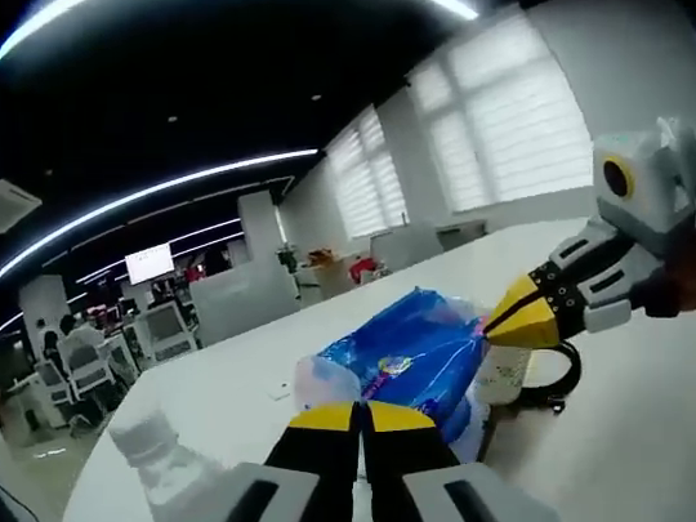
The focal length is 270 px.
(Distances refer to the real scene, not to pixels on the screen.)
The distance separating pixel x=495, y=244 and pixel x=172, y=398 is roughly 4.5 feet.
Of the two, pixel x=172, y=398 and pixel x=498, y=68, the one nearest the camera is pixel x=172, y=398.
Pixel x=495, y=244 has a depth from the camera of 3.8 feet.
The estimated depth of pixel x=349, y=126 from the camera is 12.5 feet.
Weighing pixel x=491, y=298 against pixel x=316, y=277 for camera distance, the nearer is pixel x=491, y=298.
In this image, the depth of pixel x=174, y=164 is roughly 10.1 feet.
Measured in 3D, the distance from pixel x=491, y=298 to pixel x=349, y=126 is 12.8 feet.
